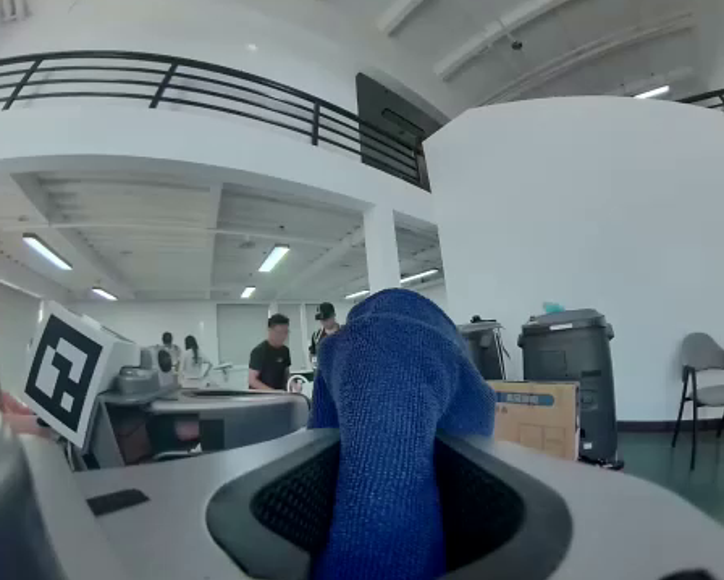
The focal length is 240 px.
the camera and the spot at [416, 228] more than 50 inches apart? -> yes
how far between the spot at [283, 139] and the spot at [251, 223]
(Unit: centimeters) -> It's about 131.9 centimeters.
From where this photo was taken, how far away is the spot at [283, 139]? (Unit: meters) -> About 1.956 meters.
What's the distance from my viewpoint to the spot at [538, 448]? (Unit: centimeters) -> About 98.2 centimeters from the camera.
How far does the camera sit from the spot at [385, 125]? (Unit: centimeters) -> Roughly 485.9 centimeters.
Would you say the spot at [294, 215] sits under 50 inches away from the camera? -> no
